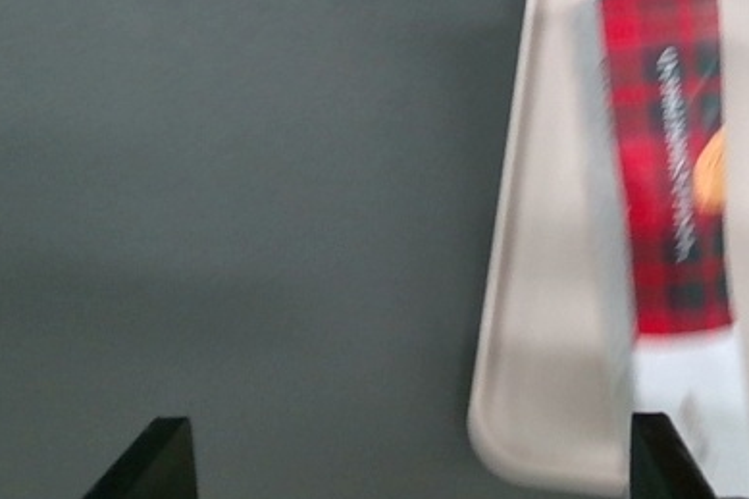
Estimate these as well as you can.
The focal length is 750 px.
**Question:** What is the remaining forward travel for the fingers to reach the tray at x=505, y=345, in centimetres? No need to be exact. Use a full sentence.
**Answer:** The approach depth from the fingertips to the tray at x=505, y=345 is about 20cm.

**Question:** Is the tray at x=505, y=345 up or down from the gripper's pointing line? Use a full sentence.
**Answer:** In the gripper frame, pointing straight at the tray at x=505, y=345 requires the gripper to move down.

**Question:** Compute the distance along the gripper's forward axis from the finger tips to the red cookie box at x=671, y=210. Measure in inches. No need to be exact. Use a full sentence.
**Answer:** Depth-wise, along the approach, the red cookie box at x=671, y=210 lies in front of the fingers by 6in.

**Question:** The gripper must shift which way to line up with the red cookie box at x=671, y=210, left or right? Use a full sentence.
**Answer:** To grasp the red cookie box at x=671, y=210, the jaws have to slide right.

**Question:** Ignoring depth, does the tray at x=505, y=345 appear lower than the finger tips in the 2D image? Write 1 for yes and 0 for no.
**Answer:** 0.

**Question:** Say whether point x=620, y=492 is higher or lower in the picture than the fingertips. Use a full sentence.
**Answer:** In the picture, point x=620, y=492 appears lower than the fingertips.

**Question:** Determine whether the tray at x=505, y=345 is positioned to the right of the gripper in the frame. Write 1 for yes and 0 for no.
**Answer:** 1

